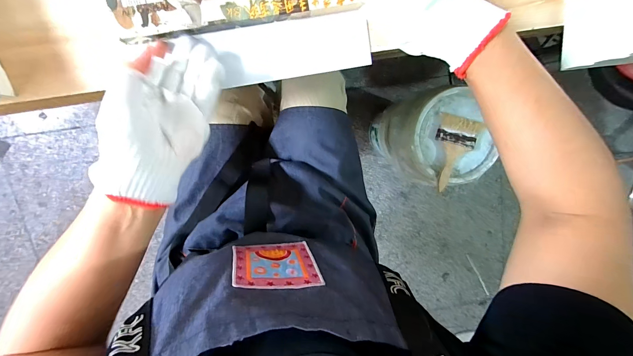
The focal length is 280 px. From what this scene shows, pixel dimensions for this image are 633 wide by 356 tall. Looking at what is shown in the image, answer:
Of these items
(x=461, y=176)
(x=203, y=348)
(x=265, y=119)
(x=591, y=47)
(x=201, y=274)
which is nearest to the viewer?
(x=203, y=348)

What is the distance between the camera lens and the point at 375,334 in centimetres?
22.1

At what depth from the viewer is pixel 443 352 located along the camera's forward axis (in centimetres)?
22.0

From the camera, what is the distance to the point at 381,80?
1.142m

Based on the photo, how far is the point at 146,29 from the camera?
289mm

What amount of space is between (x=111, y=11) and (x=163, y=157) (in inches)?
6.65

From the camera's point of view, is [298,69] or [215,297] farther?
[298,69]

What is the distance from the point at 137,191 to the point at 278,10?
226 millimetres

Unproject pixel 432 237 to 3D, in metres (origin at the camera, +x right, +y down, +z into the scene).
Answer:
(0.523, 0.267, 1.276)

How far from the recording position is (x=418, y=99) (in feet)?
2.442

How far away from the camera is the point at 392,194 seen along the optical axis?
48.18 inches

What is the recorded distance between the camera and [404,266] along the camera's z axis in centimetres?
130.8

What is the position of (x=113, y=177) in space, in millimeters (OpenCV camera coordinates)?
(-163, 0, 228)

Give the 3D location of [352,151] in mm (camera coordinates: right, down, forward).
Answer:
(68, -50, 540)

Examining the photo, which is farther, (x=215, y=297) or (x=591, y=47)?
(x=591, y=47)

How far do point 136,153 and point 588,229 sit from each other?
0.391 m

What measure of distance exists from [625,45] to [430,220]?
3.403 feet

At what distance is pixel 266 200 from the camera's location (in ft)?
1.386

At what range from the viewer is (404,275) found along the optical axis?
1328 millimetres

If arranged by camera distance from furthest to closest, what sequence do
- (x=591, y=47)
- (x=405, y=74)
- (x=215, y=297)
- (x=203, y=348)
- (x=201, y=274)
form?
(x=405, y=74) > (x=591, y=47) > (x=201, y=274) > (x=215, y=297) > (x=203, y=348)

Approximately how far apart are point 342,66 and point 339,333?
278 mm

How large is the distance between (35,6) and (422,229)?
129.8 centimetres

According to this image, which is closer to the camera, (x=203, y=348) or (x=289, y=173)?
(x=203, y=348)
